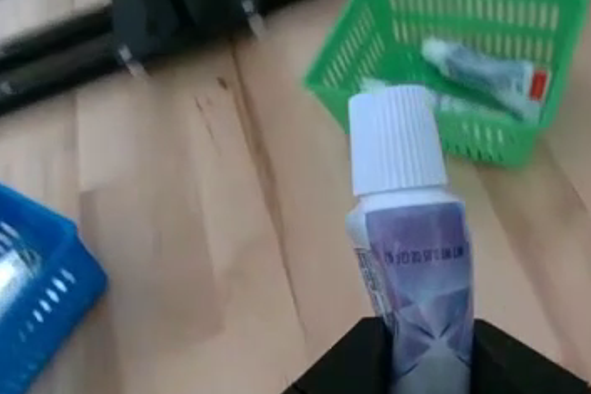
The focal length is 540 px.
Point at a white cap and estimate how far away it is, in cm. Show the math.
Position in the image: (395, 145)
Edges: (353, 144), (437, 133)
Apparent size = √((437 - 353)² + (144 - 133)²) = 85 px
Physical size ≈ 1.5 cm
Depth = focal length × physical size / apparent size = 540 × 1.5 / 85 = 9.5 cm
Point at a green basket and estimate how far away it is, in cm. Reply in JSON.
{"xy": [518, 20], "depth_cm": 35.7}
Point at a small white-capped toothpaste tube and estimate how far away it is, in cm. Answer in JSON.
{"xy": [407, 228], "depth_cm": 8.7}
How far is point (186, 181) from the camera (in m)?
0.39
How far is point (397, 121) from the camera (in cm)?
9.1
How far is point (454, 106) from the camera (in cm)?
34.6
